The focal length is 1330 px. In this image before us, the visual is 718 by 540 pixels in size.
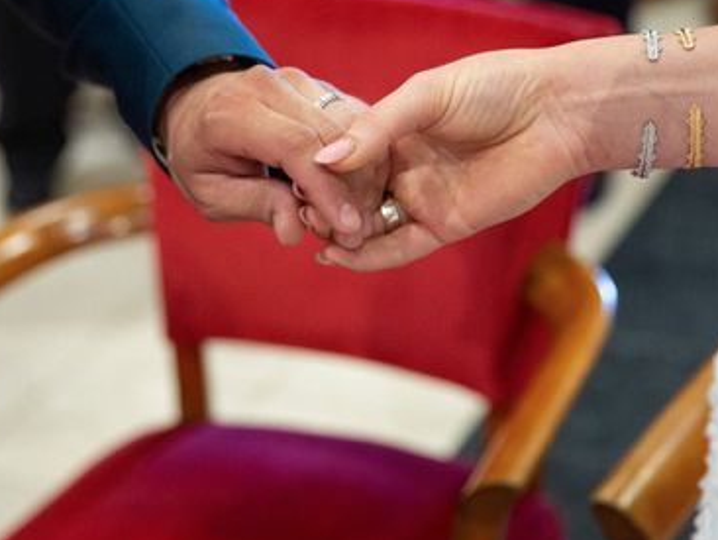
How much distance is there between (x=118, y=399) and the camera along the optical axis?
241 centimetres

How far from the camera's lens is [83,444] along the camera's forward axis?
228cm

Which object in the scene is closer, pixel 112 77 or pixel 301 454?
pixel 112 77

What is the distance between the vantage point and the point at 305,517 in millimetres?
1311

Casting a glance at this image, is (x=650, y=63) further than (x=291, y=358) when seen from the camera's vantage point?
No

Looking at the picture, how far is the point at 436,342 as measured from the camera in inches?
52.1

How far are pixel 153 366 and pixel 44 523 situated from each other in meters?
1.22

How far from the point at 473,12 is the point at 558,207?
199mm

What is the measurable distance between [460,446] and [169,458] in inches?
35.3

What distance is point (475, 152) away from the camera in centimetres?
96

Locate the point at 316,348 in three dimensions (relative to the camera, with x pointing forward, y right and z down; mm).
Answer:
(1407, -45, 83)

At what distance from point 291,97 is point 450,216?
0.15 meters

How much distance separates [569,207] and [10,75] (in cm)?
205

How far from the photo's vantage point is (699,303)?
2.65 meters

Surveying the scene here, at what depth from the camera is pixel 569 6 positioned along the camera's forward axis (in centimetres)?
282

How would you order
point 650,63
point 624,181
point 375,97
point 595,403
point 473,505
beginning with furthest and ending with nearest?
1. point 624,181
2. point 595,403
3. point 375,97
4. point 473,505
5. point 650,63

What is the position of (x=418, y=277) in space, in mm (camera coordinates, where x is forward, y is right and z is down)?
(1310, 59, 7)

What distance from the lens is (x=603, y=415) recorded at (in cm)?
229

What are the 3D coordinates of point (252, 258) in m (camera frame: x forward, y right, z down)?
(1.38, -0.11, -0.01)

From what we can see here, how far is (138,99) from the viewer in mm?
967

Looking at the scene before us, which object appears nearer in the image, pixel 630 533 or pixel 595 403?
pixel 630 533

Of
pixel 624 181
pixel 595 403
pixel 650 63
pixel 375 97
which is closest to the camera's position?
pixel 650 63

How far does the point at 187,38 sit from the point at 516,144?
0.25m
